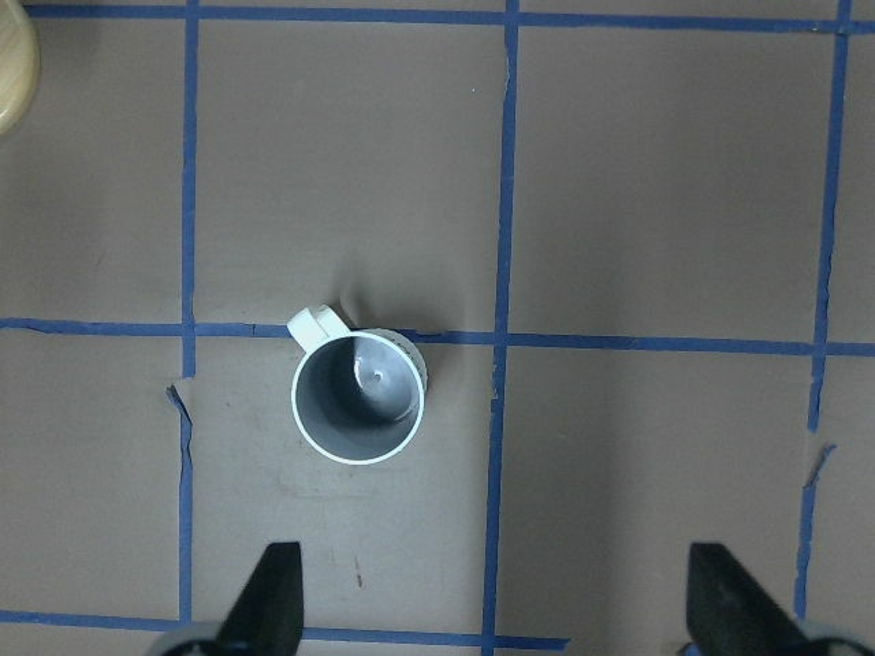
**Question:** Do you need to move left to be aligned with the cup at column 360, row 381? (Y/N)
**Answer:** Y.

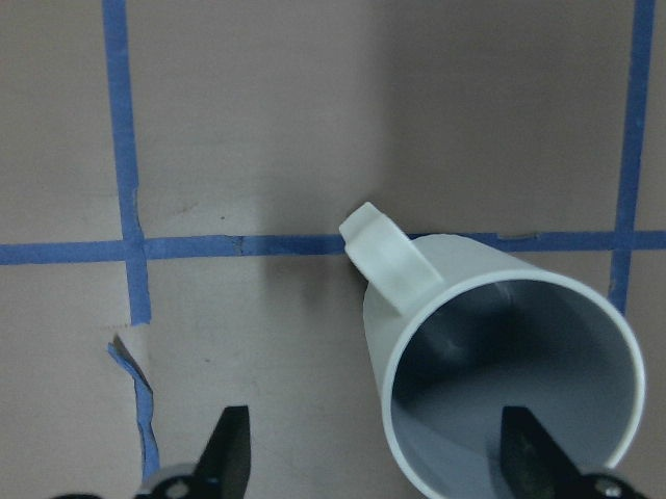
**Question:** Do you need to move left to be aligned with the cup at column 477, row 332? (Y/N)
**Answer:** N.

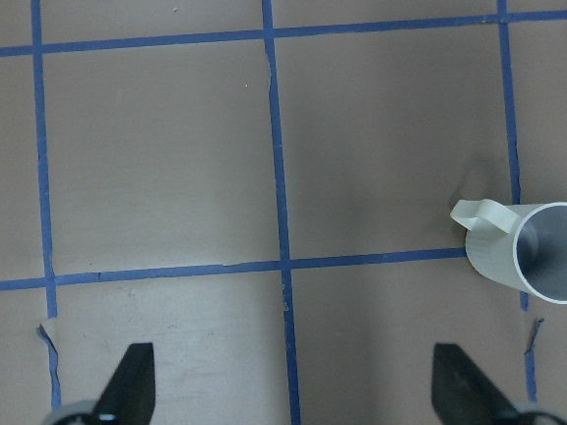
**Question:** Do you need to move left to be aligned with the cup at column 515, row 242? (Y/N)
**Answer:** N.

